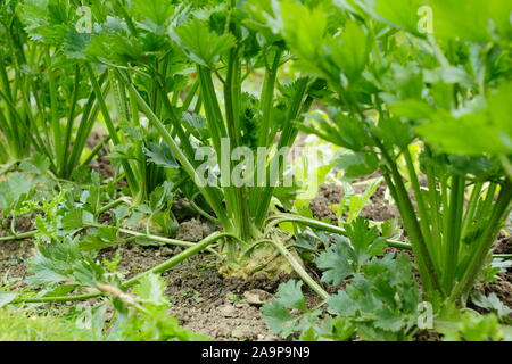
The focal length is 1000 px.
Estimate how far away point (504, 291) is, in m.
1.45
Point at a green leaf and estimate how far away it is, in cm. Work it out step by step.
Pixel: (201, 42)
Edges: (170, 30), (226, 50)
Size in the image = sqrt((226 - 170)^2 + (50 - 30)^2) = 59 px
Actual size: about 7.5 cm
Distance = focal length * actual size / size in the image = 1000 * 7.5 / 59 = 127.1 cm
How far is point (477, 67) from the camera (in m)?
1.11
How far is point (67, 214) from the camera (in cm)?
148.6
